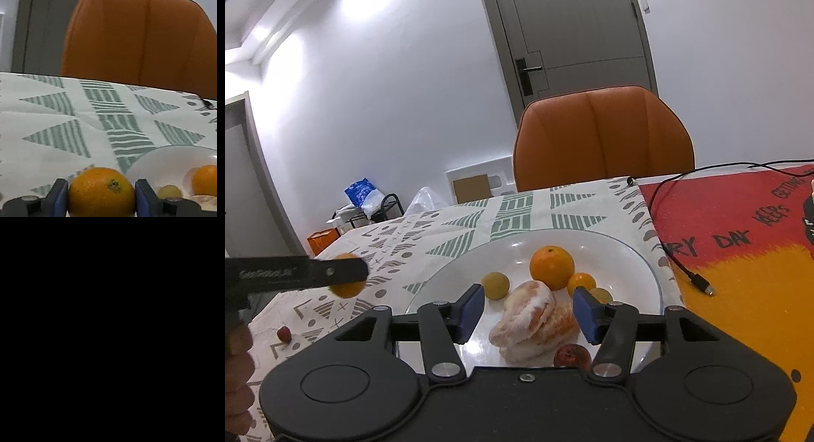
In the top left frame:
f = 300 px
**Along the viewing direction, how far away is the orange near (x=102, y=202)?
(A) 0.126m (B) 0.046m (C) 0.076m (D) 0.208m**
(A)

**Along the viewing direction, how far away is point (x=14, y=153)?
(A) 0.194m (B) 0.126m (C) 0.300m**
(C)

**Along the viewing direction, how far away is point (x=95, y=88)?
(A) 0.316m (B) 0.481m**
(B)

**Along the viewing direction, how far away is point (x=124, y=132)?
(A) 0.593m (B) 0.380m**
(B)

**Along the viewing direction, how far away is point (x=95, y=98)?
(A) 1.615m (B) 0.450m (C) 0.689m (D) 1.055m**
(B)

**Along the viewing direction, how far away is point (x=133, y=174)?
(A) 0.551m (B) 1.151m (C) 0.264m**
(C)

